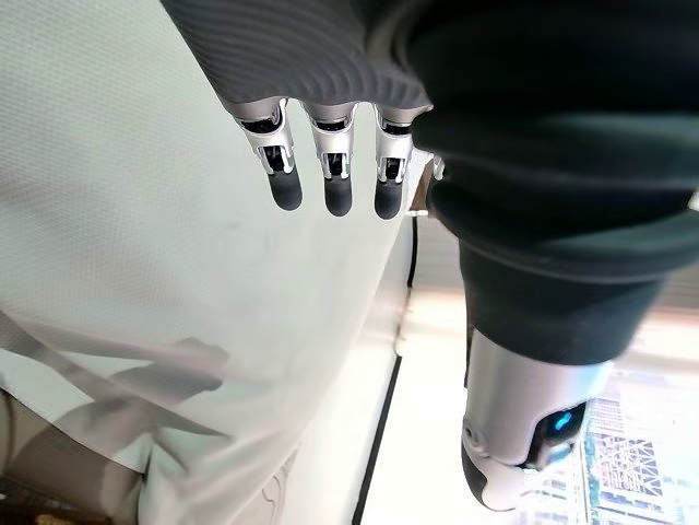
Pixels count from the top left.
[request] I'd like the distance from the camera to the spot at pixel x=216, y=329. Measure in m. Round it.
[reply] Around 0.33 m.
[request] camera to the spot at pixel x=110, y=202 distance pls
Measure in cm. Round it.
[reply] Around 23 cm.
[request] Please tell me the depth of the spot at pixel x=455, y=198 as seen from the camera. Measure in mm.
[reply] Around 61 mm.
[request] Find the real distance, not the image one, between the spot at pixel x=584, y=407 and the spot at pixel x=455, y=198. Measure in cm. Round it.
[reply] Around 5 cm.
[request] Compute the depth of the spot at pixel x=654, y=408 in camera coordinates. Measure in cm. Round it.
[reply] Around 142 cm.
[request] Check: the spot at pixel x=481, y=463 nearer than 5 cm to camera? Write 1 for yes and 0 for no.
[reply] 0
